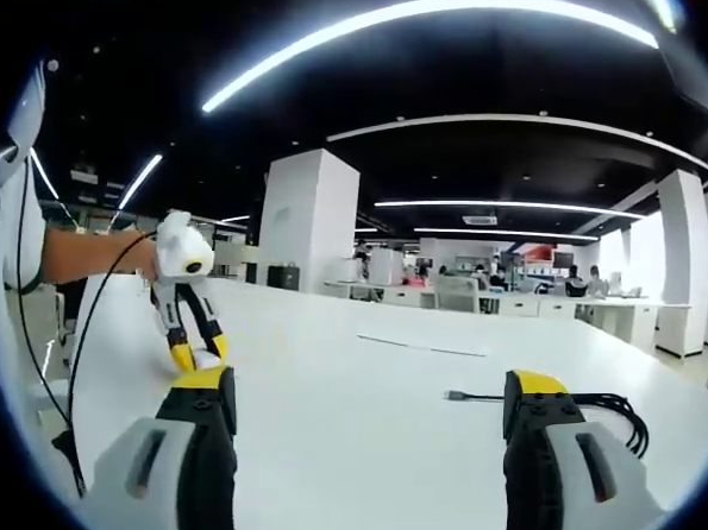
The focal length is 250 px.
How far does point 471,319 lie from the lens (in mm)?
855

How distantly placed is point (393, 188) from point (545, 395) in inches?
196.60

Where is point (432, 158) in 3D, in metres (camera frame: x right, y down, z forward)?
(1.184, -1.636, 3.462)

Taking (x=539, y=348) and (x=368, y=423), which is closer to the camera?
(x=368, y=423)

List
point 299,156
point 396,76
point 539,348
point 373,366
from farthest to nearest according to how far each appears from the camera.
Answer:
point 299,156
point 396,76
point 539,348
point 373,366

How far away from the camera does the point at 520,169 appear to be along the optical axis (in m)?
3.14

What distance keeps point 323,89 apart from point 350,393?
285.9 centimetres

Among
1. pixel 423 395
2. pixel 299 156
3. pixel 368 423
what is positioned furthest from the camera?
pixel 299 156

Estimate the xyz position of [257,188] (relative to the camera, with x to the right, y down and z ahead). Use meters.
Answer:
(-1.880, -1.477, 4.454)

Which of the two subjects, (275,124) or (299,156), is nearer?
(275,124)

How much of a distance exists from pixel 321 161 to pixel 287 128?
688mm

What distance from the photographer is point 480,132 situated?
259.0 centimetres

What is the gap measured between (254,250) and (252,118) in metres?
2.00

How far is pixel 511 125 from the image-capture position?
225.1 centimetres

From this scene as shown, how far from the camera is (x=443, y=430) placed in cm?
19.8

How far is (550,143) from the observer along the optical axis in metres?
2.26

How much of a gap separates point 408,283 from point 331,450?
3034 millimetres

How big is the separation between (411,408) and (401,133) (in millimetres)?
3380

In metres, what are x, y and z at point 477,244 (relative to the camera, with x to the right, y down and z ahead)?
(2.772, -0.470, 5.145)

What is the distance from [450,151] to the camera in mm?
3182

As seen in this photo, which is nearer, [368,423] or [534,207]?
[368,423]

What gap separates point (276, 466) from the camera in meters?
0.14

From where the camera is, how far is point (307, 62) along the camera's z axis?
180.8 cm
